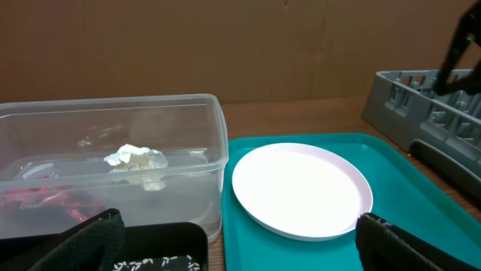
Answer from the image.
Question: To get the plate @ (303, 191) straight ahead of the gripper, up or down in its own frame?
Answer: Down

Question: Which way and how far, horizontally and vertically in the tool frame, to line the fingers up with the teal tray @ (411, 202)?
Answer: 23.3 cm right / 15.5 cm down

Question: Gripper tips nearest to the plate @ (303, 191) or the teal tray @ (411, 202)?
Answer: The plate

